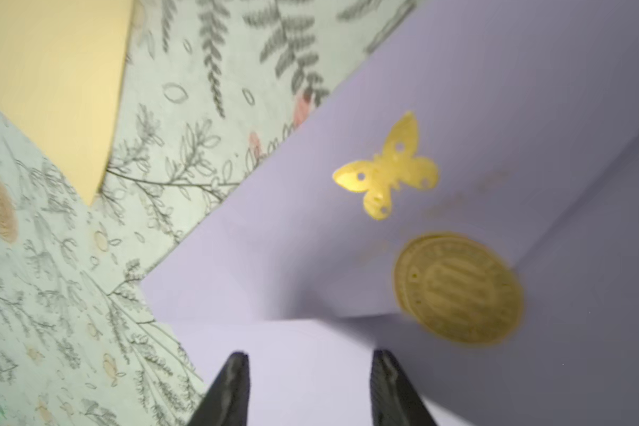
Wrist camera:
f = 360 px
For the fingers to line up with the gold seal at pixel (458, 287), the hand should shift 3 centimetres right.
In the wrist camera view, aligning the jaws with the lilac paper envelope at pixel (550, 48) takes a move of 4 centimetres right and 8 centimetres up.
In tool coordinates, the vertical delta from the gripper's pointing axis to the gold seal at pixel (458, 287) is 3 centimetres up.
